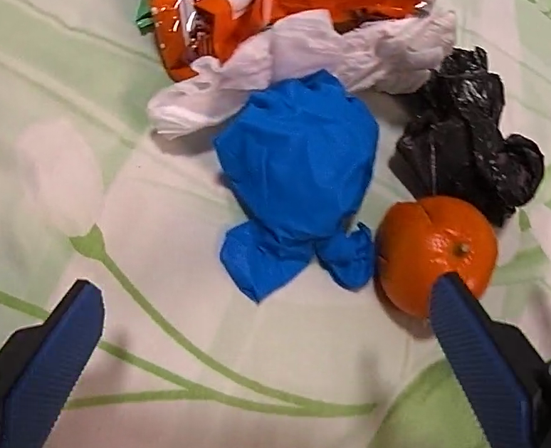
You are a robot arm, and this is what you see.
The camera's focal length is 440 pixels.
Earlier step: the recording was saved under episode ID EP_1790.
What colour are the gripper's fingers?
Dark blue and black
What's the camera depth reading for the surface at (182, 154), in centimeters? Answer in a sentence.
In this image, the depth of the surface at (182, 154) is roughly 18.2 cm.
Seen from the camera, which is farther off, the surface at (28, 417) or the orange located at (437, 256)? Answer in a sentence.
Looking at the surface at (28, 417) and the orange located at (437, 256), the one further back is the orange located at (437, 256).
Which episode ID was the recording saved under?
EP_1790
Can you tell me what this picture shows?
A gripper is over a pale cloth with a green plant pattern, where a crumpled blue bundle, an orange fruit, a black plastic bundle, a white crumpled piece and a shiny orange wrapper lie close together.
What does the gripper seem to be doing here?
Reaching to pick up an item
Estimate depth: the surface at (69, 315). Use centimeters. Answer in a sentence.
In this image, the depth of the surface at (69, 315) is roughly 9.8 cm.
